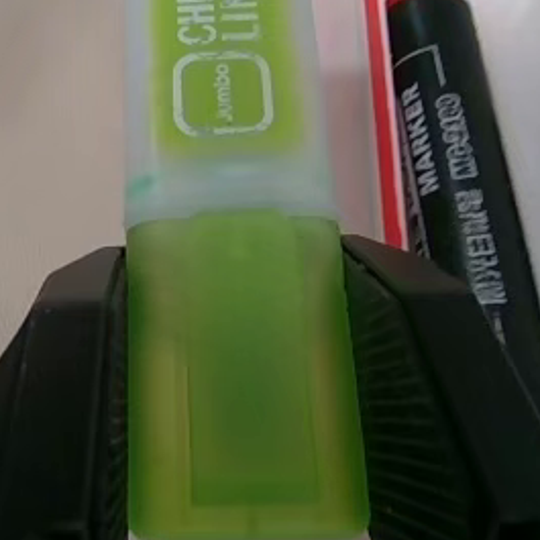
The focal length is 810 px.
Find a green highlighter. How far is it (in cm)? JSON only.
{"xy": [243, 408], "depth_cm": 8.2}
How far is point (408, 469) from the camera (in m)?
0.069
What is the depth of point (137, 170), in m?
0.096
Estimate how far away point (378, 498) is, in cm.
7.8
